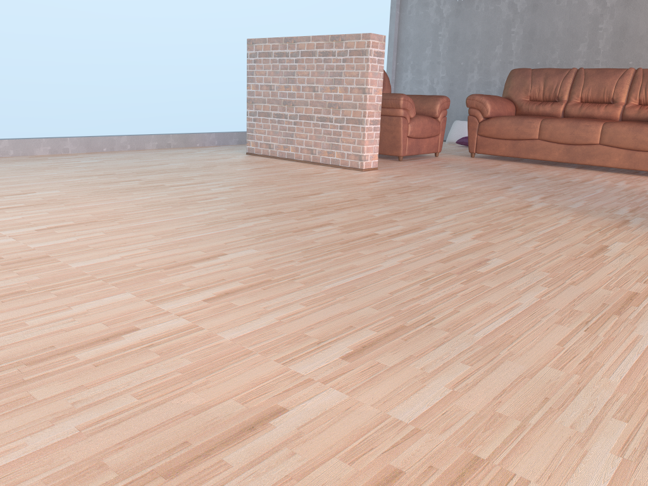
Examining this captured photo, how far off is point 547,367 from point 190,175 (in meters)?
3.14

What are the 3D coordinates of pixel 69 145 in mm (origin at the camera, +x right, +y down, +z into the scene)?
(-2234, -854, 4935)

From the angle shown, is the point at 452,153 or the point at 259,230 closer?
the point at 259,230

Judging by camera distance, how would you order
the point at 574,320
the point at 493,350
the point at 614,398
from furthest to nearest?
the point at 574,320 > the point at 493,350 > the point at 614,398

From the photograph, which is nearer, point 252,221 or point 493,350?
point 493,350

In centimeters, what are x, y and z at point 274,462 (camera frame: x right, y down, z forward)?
(-8, 36, 93)

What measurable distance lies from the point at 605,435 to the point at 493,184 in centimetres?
326

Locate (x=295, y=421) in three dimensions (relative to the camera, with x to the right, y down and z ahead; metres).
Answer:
(-0.05, 0.33, 1.05)

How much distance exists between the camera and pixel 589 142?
516cm

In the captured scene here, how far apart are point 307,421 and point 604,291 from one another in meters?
1.26

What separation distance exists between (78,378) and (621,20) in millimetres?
7050

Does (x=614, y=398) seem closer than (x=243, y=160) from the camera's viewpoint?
Yes

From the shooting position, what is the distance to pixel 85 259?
1976 millimetres

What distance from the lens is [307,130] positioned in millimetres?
4862

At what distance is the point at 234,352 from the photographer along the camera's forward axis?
1316 mm

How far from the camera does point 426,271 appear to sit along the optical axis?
6.55 feet

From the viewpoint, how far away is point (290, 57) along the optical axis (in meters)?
4.85

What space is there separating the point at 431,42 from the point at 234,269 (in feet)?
22.6

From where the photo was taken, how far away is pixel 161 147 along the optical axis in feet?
18.5

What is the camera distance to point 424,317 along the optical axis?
5.15ft

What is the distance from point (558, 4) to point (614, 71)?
5.20ft

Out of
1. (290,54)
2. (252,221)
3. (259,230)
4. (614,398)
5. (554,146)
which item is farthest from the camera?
(554,146)

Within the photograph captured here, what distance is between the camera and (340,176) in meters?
4.23
